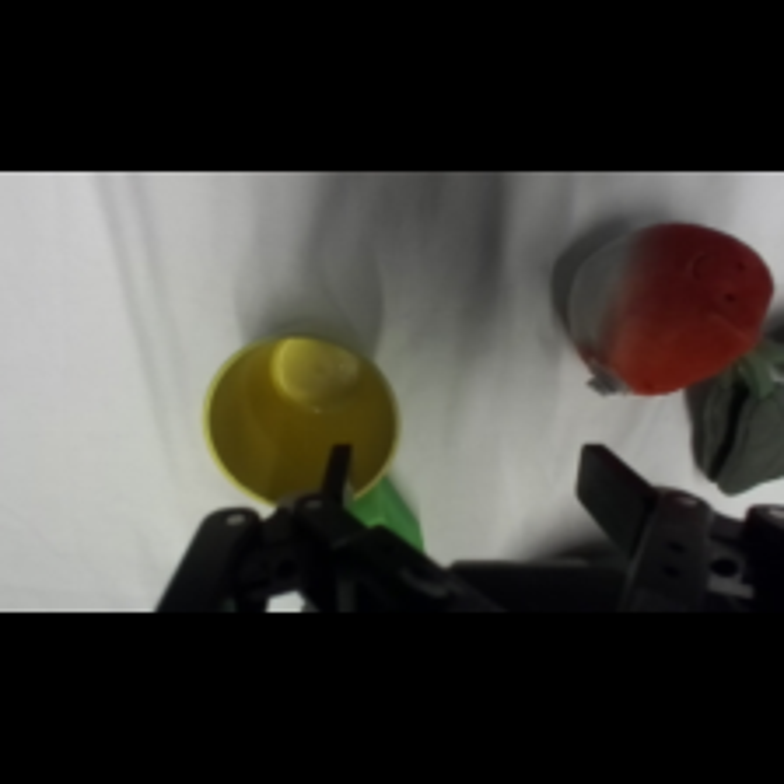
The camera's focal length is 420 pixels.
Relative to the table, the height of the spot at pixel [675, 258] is 2 inches.
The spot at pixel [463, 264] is 0 inches above the table.
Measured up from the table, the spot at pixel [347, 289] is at 0 inches.
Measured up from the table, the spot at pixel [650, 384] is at 3 inches.
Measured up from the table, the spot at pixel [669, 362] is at 3 inches.
